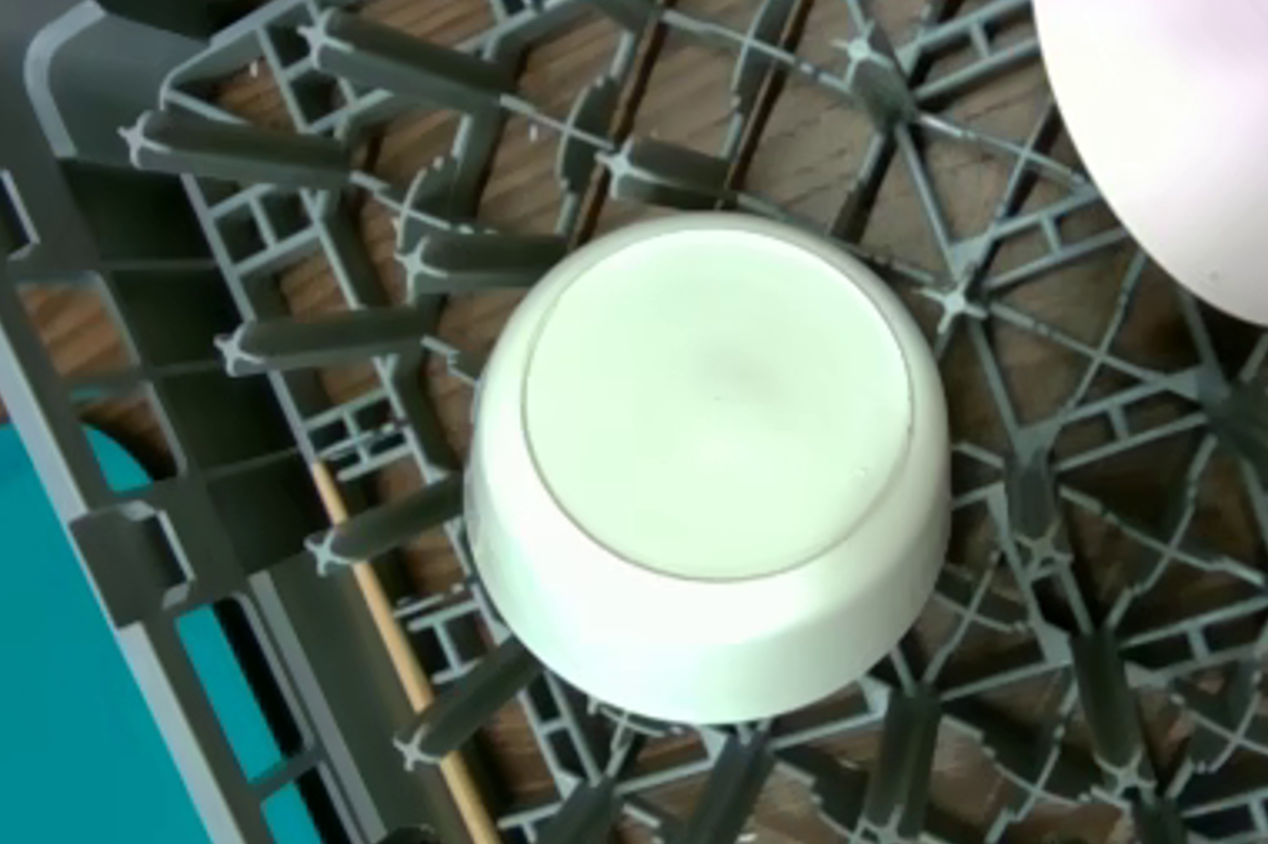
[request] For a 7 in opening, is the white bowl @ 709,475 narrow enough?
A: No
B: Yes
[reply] B
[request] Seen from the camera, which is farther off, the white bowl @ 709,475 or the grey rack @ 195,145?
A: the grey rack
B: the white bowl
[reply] A
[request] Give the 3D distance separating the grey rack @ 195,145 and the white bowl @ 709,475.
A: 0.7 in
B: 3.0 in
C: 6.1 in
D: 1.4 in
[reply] C
